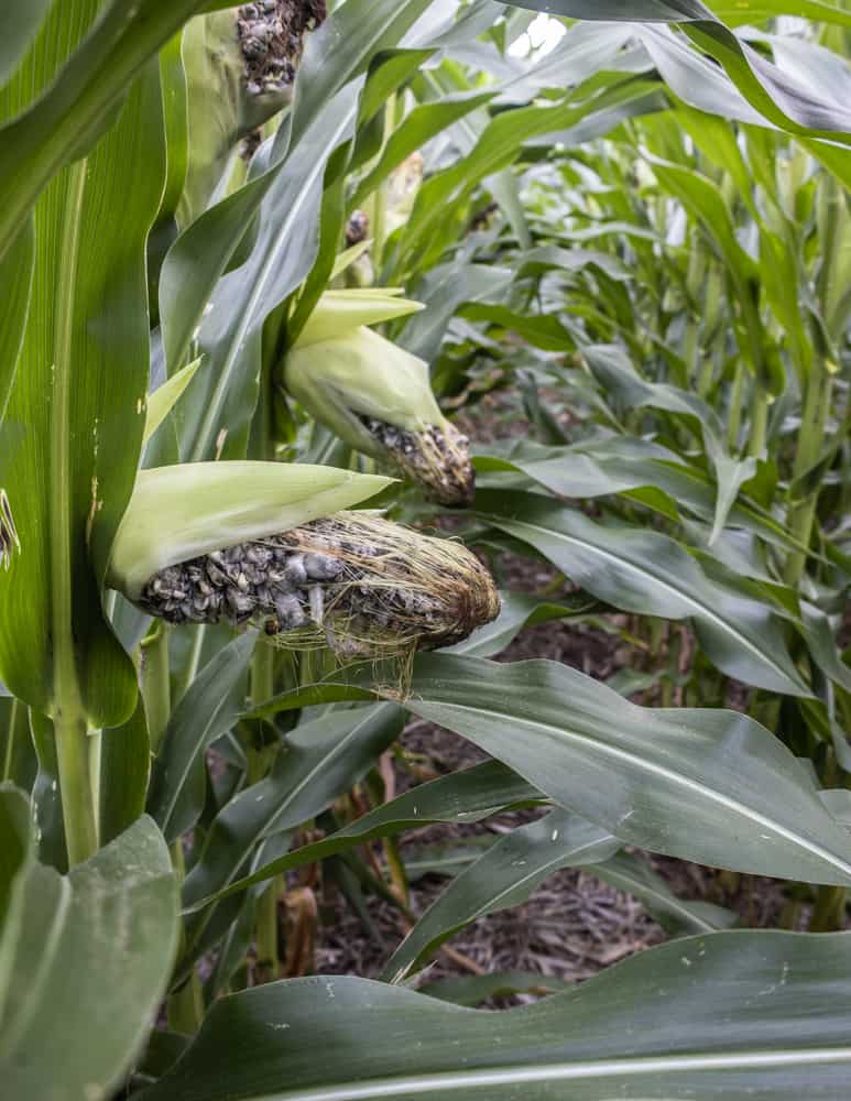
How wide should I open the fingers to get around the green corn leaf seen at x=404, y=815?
7.7 cm
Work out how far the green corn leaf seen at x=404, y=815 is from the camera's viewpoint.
71.1 cm
